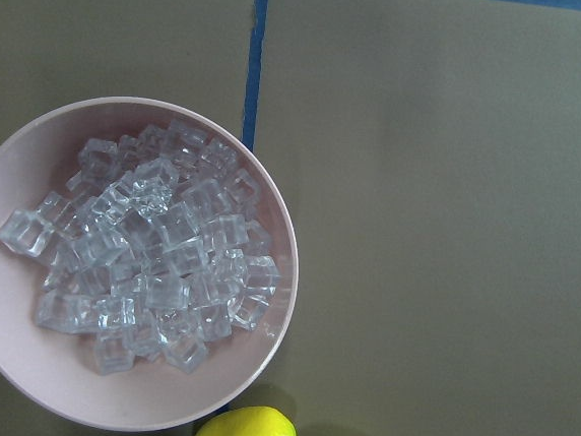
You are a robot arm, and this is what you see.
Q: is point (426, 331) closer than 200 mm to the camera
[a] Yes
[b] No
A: b
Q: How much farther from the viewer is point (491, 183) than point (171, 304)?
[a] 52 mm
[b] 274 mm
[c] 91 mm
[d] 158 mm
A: a
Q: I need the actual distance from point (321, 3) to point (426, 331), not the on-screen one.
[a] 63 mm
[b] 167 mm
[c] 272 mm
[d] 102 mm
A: c
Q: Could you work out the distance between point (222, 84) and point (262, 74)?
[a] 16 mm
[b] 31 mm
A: b
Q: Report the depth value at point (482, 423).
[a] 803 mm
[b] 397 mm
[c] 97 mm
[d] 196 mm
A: b
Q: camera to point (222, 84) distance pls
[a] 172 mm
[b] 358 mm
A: b
